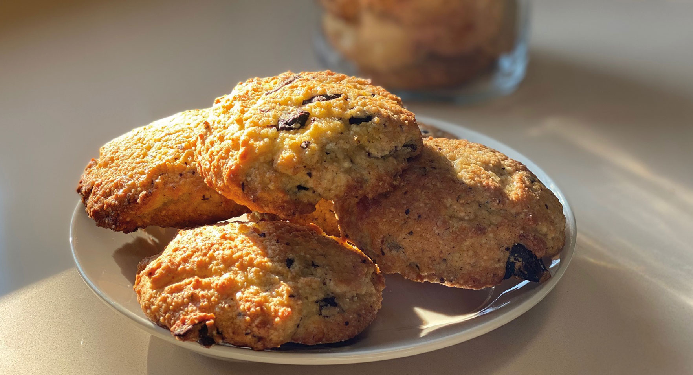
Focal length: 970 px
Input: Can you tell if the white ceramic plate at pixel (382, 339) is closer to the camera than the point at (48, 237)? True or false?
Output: true
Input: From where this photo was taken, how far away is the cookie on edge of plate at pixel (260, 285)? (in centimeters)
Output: 29 centimeters
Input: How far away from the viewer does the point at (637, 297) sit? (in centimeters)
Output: 35 centimeters
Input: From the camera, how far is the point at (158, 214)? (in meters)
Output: 0.32 meters
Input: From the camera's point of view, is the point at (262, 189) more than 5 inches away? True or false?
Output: true
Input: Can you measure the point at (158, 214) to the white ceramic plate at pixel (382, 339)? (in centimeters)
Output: 9 centimeters
